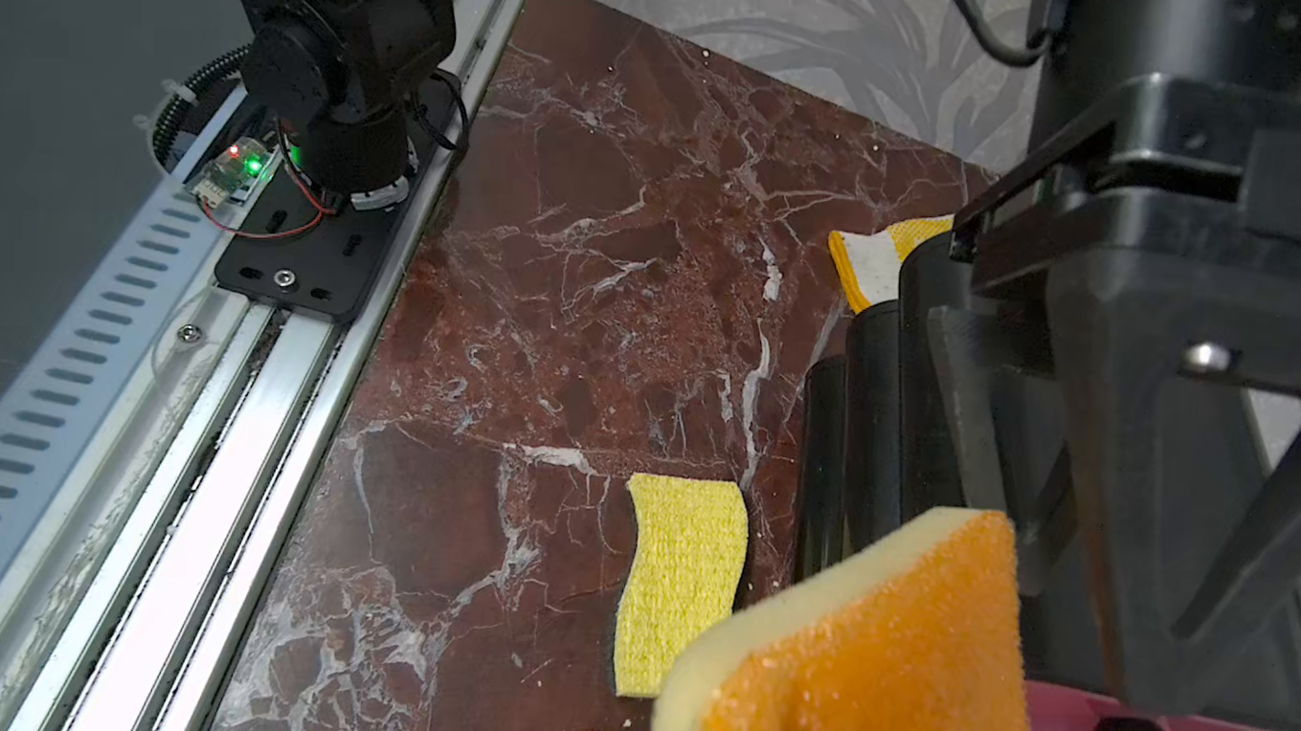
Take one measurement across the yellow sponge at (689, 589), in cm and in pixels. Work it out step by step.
Actual span: about 6.0 cm
Endpoints: (626, 584), (734, 593)
Apparent span = sqrt((734 - 626)^2 + (593 - 584)^2) = 108 px
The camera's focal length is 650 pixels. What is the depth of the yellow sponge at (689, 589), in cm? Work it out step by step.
Distance from the camera = focal length * actual span / apparent span = 650 * 6.0 / 108 = 36.1 cm
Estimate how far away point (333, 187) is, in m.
0.373
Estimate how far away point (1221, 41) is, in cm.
12.1
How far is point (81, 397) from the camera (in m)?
0.309
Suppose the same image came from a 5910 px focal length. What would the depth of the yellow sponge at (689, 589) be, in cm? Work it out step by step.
Distance from the camera = focal length * actual span / apparent span = 5910 * 6.0 / 108 = 328.3 cm
